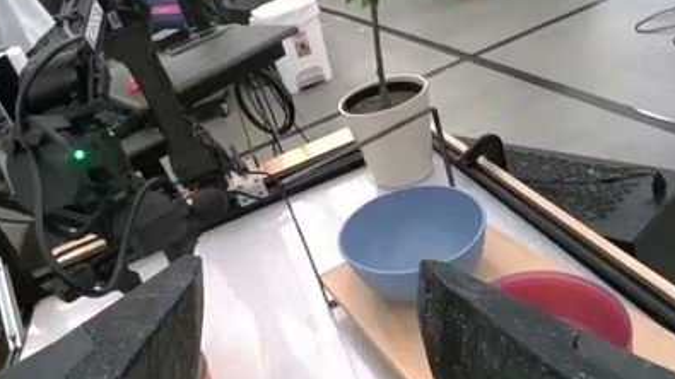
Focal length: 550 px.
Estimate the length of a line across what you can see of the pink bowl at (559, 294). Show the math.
Real size ≈ 9.4 cm
Edges: (515, 273), (631, 327)
Size in pixels = √((631 − 515)² + (327 − 273)²) = 128 px
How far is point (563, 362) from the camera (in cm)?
6.4
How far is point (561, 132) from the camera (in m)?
2.43
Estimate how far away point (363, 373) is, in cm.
58.0
